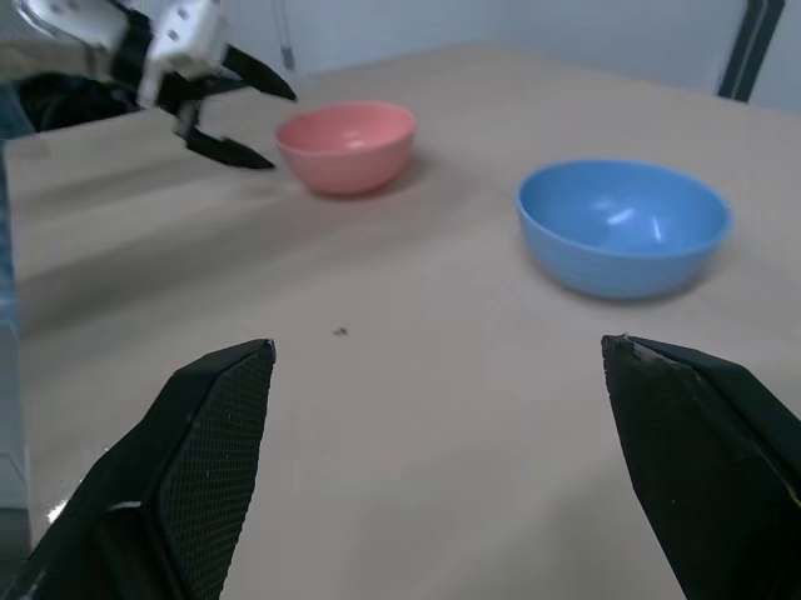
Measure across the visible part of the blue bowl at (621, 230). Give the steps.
Actual size ≈ 11.2 cm
Edge pixels: (522, 230), (730, 230)
Size in the image = 730 - 522 = 208 px
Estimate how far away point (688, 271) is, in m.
0.272
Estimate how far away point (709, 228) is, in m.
0.302
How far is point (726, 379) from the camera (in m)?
0.069
